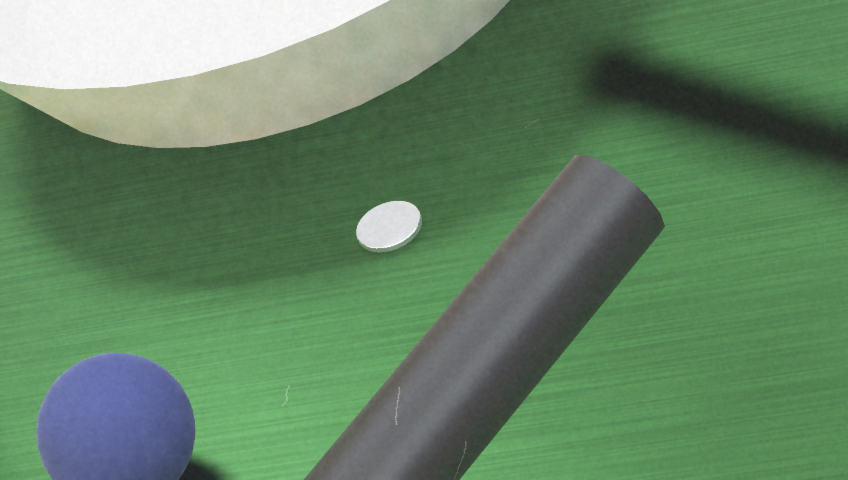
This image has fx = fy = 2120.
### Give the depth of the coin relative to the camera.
around 0.591 m

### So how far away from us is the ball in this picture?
around 0.517 m

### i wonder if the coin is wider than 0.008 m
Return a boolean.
true

